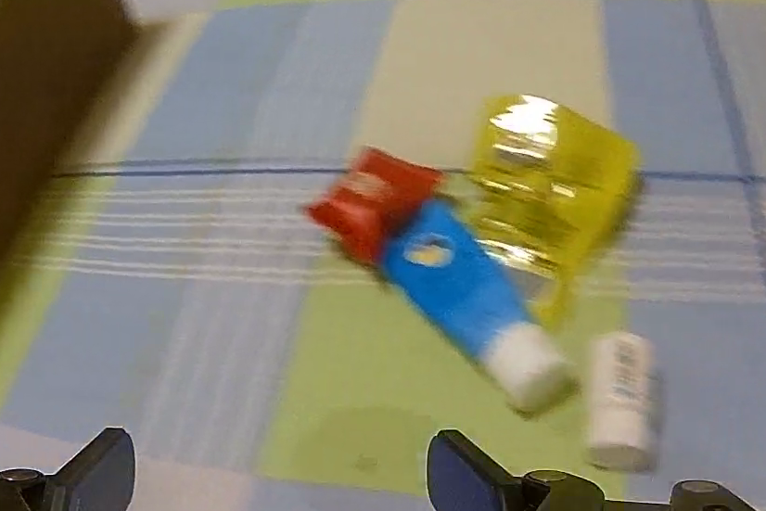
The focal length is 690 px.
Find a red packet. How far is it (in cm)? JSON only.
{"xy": [383, 190], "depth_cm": 31.9}
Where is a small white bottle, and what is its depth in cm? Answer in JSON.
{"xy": [625, 395], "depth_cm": 22.9}
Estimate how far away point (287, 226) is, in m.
0.362
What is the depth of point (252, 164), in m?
0.398
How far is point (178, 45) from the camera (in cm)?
49.6
